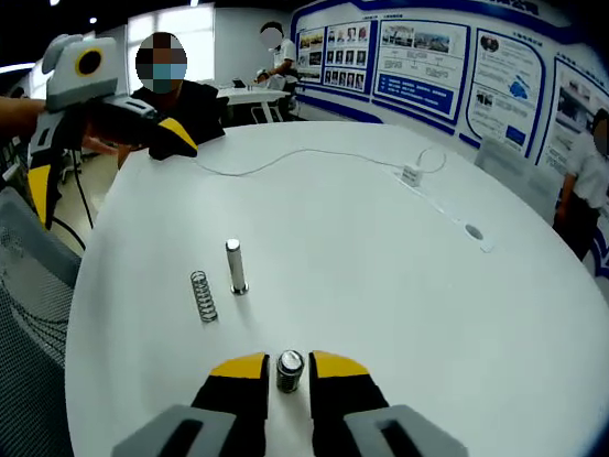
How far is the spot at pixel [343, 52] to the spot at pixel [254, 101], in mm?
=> about 1822 mm
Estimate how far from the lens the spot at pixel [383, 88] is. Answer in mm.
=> about 2272 mm
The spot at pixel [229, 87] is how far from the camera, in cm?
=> about 276.0 cm
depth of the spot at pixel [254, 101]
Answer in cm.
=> about 187.5 cm
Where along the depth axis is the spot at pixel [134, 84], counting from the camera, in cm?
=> about 278.2 cm
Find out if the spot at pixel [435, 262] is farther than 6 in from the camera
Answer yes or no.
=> yes
